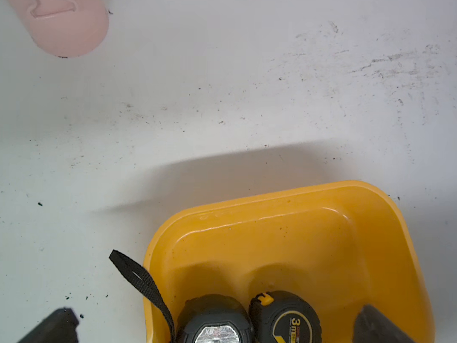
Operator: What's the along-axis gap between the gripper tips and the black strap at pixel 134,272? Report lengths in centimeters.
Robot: 10.3 cm
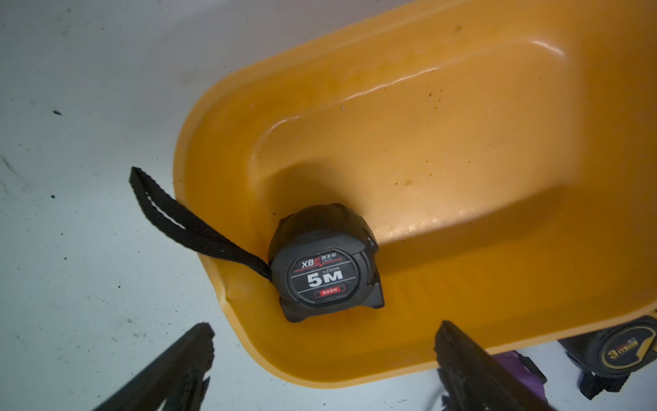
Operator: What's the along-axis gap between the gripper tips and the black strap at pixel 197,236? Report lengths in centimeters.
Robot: 2.7 cm
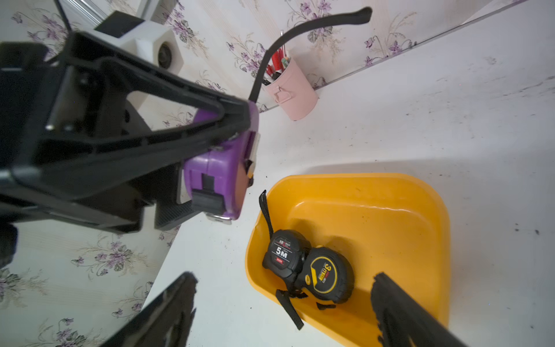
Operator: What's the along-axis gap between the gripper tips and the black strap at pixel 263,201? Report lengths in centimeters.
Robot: 21.2 cm
